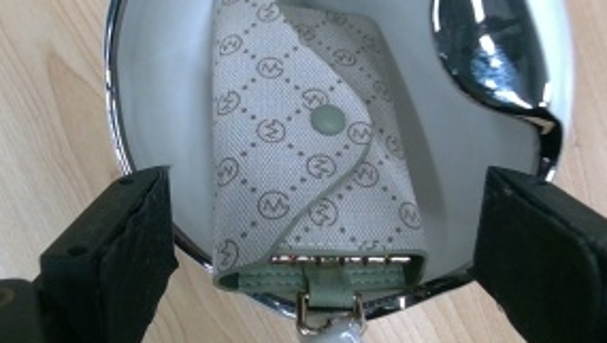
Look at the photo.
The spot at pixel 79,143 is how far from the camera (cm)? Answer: I'd say 20.0 cm.
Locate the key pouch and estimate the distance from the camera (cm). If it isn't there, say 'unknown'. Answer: 312,156, 13.2 cm
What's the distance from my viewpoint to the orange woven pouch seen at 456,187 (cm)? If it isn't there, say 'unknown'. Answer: unknown
